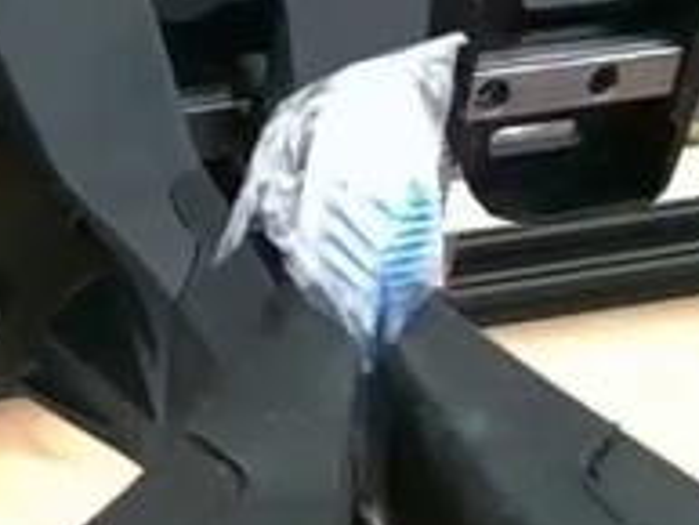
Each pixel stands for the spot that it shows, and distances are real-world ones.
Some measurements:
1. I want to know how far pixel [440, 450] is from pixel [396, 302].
About 2 centimeters.
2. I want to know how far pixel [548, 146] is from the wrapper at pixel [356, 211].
About 10 centimeters.
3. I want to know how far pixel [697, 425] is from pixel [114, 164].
About 43 centimeters.
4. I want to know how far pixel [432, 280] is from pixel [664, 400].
About 46 centimeters.
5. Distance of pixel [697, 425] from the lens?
About 52 centimeters.
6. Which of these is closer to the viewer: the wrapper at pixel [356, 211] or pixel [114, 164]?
The wrapper at pixel [356, 211].
